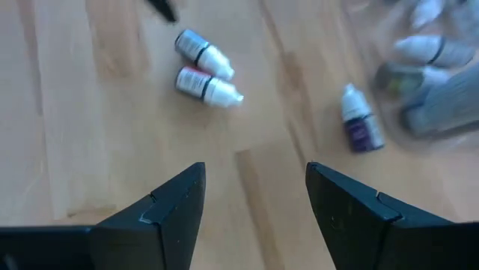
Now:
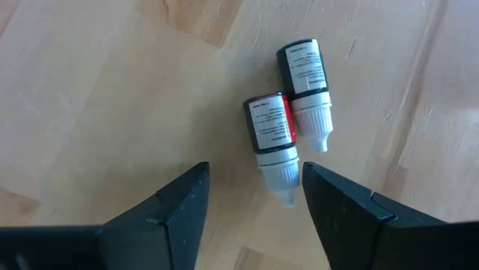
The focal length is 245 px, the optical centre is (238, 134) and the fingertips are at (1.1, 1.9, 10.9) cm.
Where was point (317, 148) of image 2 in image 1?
[225, 75]
